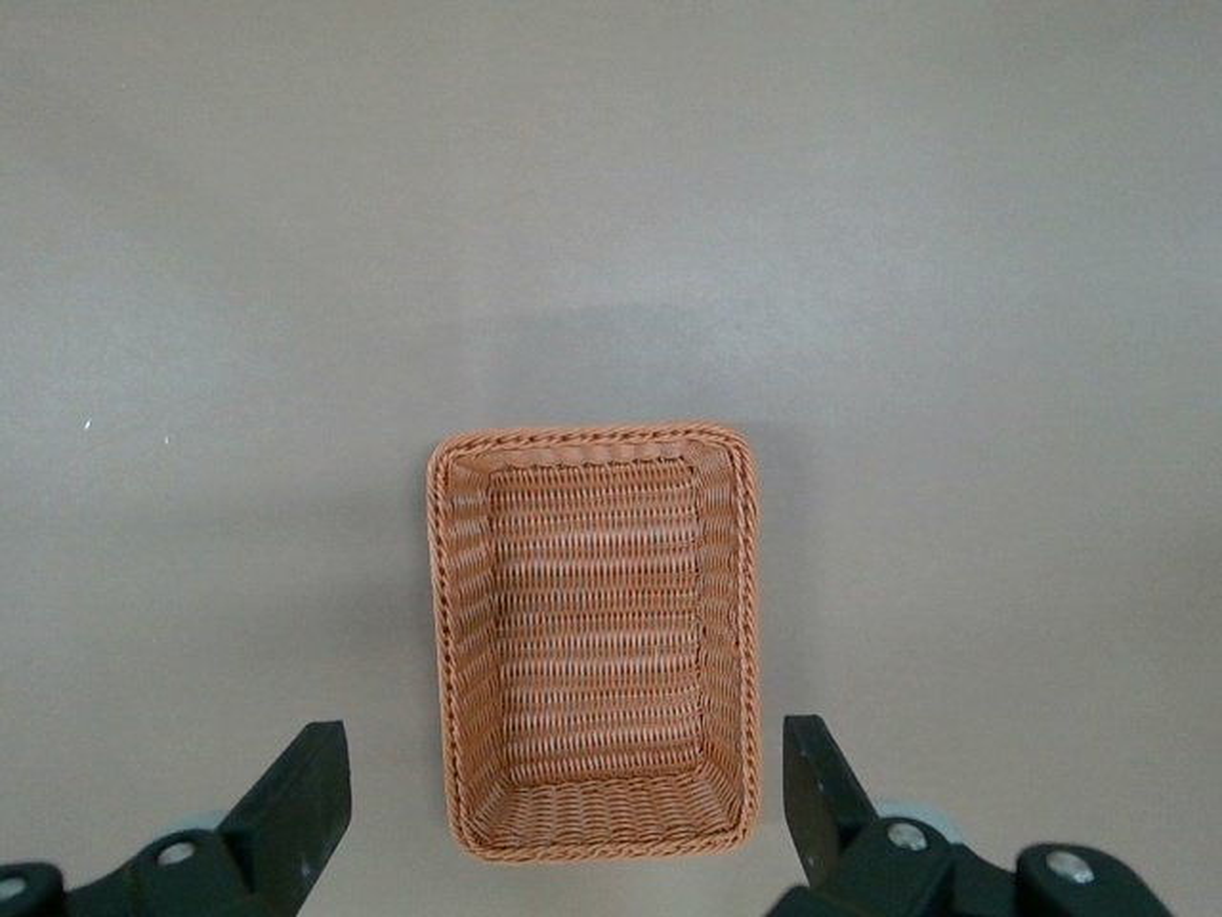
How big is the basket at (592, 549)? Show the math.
Real size ~ 33.3 cm
Edge pixels: (590, 429), (603, 858)
Size in pixels = sqrt((603 - 590)**2 + (858 - 429)**2) = 429 px
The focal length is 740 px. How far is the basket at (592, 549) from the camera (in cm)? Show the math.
Distance = focal length * real size / size in pixels = 740 * 33.3 / 429 = 57.4 cm
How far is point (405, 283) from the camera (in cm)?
58.3
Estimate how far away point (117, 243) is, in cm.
57.8
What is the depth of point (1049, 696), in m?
0.623
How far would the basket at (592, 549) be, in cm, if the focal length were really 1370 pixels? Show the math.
Distance = focal length * real size / size in pixels = 1370 * 33.3 / 429 = 106.3 cm
